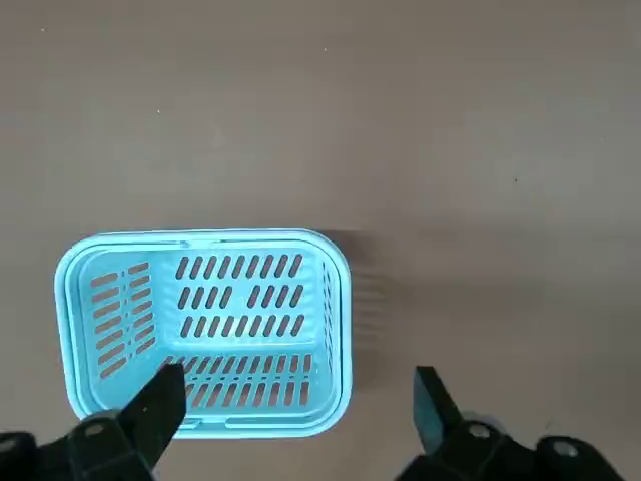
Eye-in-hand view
The real-world width of the basket @ 336,301 is close to 32.6cm.
The z-distance from the camera to the basket @ 336,301 is 42.8cm.
